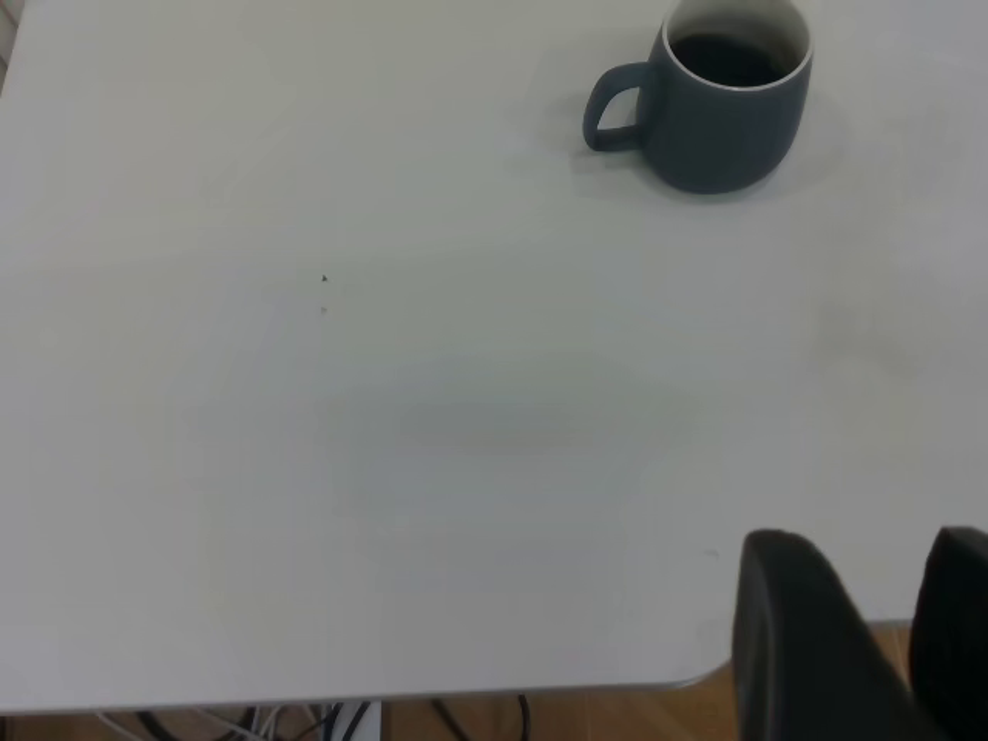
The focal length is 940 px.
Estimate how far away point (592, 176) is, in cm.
58.0
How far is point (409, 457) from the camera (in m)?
0.50
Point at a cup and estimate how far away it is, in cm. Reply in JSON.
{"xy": [695, 131], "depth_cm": 52.7}
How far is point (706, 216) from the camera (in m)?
0.56
